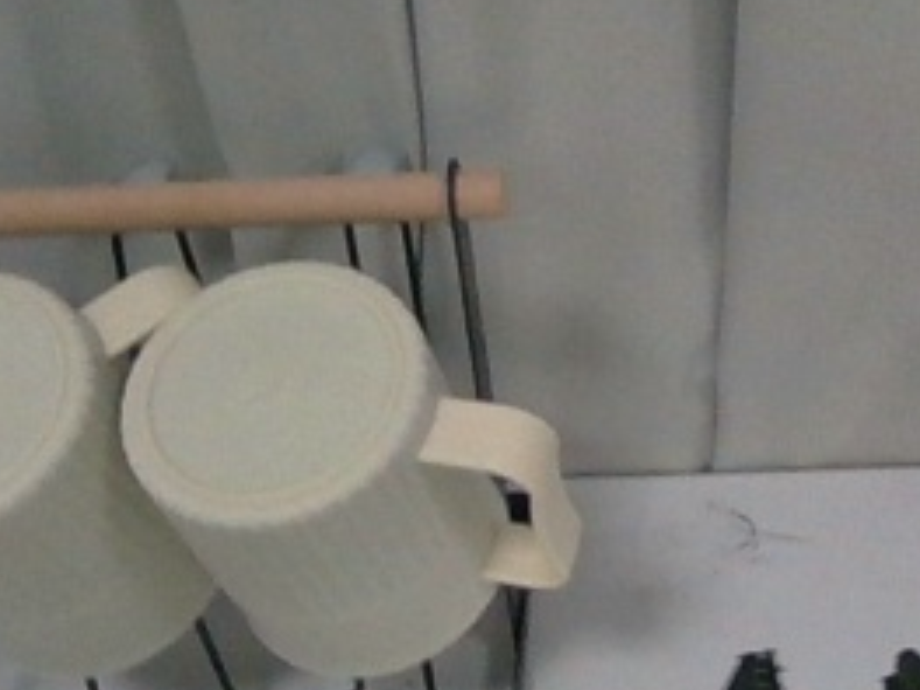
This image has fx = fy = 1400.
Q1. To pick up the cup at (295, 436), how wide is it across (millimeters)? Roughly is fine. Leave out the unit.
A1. 73

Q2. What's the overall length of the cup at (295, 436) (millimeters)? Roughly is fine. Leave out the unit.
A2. 117

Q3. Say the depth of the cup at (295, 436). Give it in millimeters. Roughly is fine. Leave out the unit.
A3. 323

